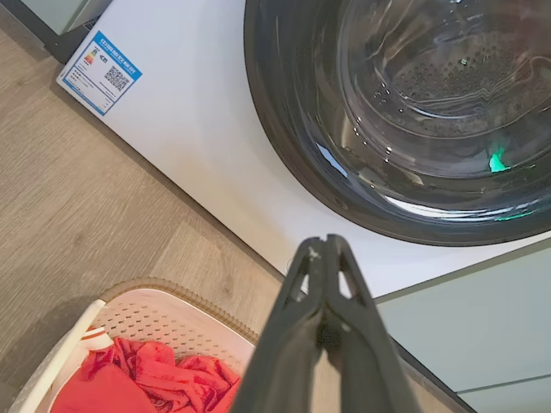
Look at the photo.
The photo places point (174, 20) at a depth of 45.9 cm.
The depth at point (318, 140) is 48.2 cm.
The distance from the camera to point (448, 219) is 50.0 cm.
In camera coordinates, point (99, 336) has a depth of 44.3 cm.
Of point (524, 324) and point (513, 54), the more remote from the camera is point (524, 324).
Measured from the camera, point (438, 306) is 70.6 cm away.
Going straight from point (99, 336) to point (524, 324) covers 69.2 cm.
